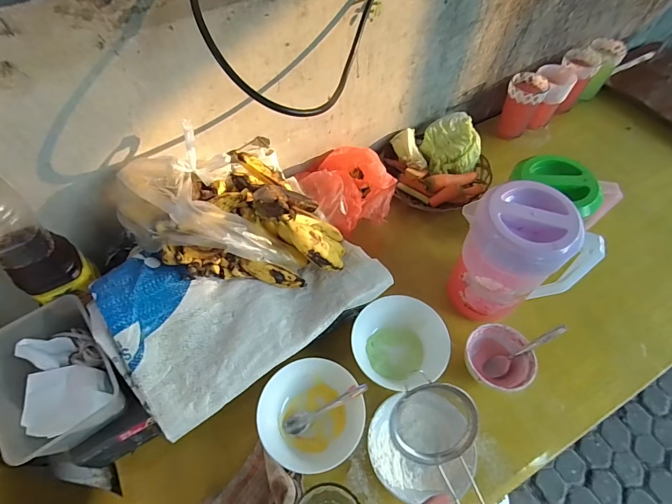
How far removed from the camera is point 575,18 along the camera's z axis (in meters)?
0.823

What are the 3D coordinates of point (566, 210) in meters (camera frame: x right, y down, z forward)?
(0.287, -0.052, 0.471)

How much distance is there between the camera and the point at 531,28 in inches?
30.21

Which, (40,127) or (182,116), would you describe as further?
(182,116)

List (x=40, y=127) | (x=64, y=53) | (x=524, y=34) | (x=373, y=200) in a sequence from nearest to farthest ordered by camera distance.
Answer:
(x=64, y=53) → (x=40, y=127) → (x=373, y=200) → (x=524, y=34)

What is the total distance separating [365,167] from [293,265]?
0.241m

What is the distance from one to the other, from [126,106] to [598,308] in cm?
78.6

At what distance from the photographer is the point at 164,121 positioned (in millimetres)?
514

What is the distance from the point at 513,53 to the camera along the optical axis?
0.805 m

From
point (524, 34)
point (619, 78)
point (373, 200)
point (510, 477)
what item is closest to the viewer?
point (510, 477)

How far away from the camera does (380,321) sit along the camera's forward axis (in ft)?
2.024

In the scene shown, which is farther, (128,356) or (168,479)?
(168,479)

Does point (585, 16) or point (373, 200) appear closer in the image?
point (373, 200)

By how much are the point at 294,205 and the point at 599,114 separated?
833 mm

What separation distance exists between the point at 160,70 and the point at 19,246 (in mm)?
259

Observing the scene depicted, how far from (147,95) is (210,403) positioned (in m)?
0.388

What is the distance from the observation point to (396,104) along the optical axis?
733 millimetres

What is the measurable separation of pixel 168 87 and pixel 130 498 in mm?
541

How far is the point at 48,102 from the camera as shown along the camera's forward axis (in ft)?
1.393

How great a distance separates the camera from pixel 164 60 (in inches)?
18.02

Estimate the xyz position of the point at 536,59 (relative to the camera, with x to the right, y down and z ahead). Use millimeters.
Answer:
(454, -436, 858)

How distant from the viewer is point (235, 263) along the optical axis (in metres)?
0.517

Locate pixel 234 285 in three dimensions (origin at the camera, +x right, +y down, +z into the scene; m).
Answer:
(-0.142, 0.047, 0.528)
